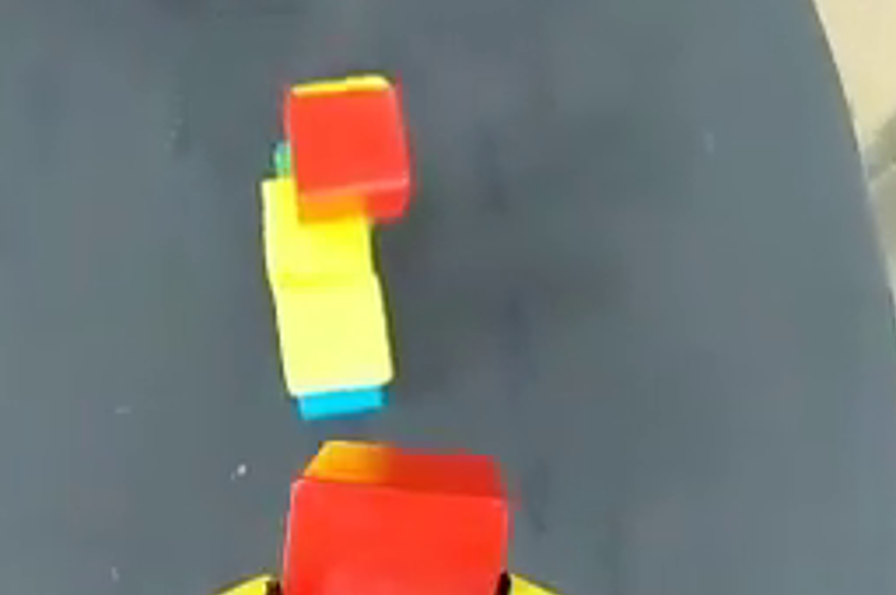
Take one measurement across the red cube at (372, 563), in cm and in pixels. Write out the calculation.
Real size ≈ 2.8 cm
Edges: (284, 553), (497, 577)
Size in the image = √((497 - 284)² + (577 - 553)²) = 214 px
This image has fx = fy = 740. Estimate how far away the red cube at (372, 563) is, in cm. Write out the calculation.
Depth = focal length × real size / size in the image = 740 × 2.8 / 214 = 9.7 cm
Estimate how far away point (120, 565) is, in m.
0.274
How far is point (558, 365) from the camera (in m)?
0.308
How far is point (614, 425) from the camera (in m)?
0.307
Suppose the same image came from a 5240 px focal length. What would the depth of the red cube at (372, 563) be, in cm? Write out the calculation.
Depth = focal length × real size / size in the image = 5240 × 2.8 / 214 = 68.6 cm
